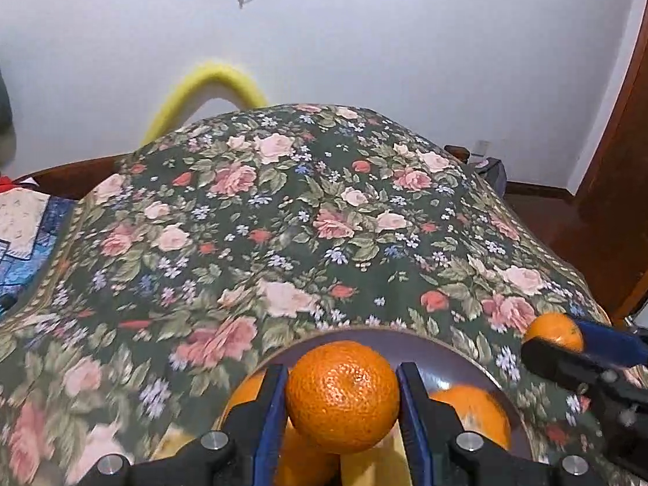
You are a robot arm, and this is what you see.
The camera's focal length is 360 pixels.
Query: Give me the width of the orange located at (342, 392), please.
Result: Roughly 1.3in.
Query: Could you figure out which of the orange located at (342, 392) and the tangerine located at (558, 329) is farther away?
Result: The tangerine.
